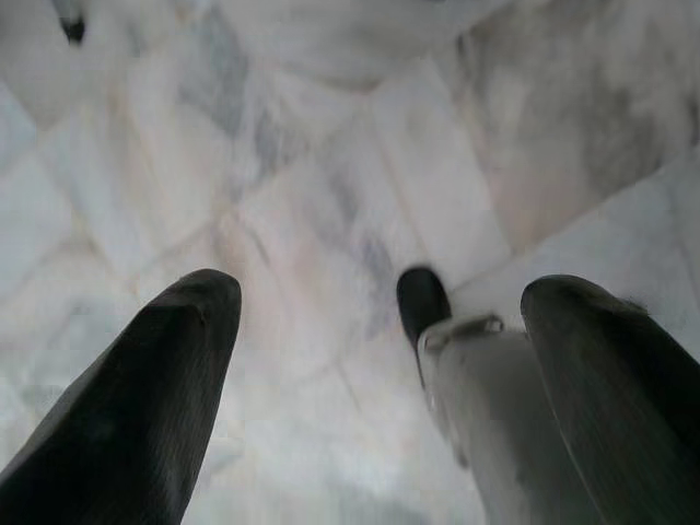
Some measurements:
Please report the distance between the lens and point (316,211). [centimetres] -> 64.4 cm
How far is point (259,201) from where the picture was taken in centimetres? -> 65.1 cm
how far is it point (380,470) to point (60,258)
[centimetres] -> 59.0 cm
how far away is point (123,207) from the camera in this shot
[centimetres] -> 67.0 cm
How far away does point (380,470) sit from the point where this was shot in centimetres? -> 65.2 cm
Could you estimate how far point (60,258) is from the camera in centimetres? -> 68.1 cm
